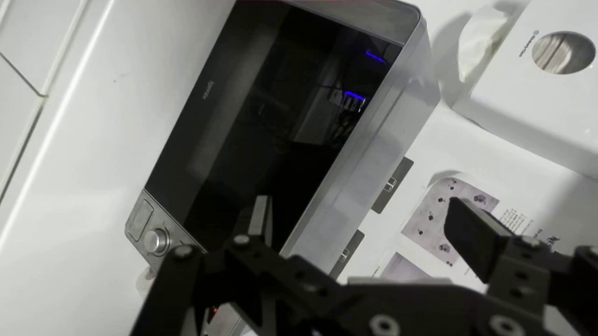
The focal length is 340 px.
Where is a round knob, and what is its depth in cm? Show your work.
Pixel: (156, 238)
Endpoints: (155, 229), (155, 253)
Apparent span = 253 − 229 = 24 px
Actual span ≈ 3.1 cm
Distance from the camera = focal length × actual span ÷ apparent span = 340 × 3.1 ÷ 24 = 43.9 cm
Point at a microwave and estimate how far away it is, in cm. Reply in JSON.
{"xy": [314, 97], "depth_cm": 38.5}
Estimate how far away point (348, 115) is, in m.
0.36
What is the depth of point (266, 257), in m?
0.11
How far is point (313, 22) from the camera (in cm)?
39.9
